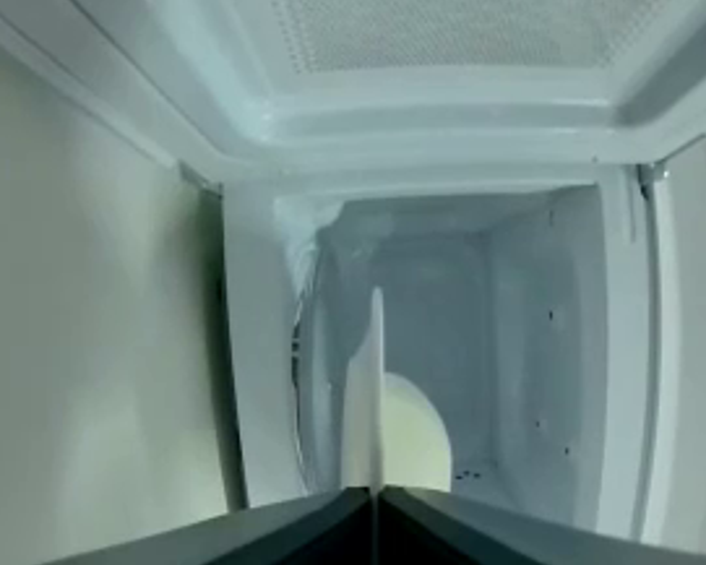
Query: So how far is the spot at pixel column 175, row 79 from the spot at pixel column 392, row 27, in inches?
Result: 2.5 inches.
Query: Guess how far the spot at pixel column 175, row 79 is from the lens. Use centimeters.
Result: 10.4 centimeters.
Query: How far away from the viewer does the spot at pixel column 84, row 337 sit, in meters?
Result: 0.126 meters.
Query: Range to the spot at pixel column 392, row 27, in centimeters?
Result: 10.5 centimeters.
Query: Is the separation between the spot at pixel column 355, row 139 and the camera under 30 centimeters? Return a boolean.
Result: True
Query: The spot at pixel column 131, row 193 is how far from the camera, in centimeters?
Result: 15.6 centimeters.
